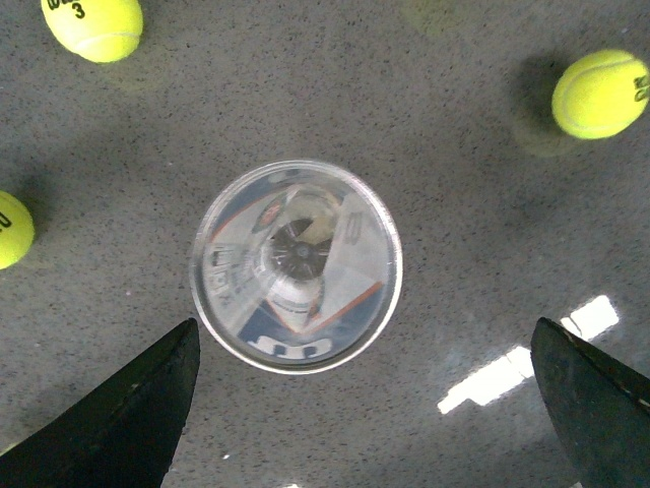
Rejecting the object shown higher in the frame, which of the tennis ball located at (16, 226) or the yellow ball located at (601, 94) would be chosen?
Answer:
The tennis ball
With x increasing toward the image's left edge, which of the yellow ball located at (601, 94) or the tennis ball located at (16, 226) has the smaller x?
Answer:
The yellow ball
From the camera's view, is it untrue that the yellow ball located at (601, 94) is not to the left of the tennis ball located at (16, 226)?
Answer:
No
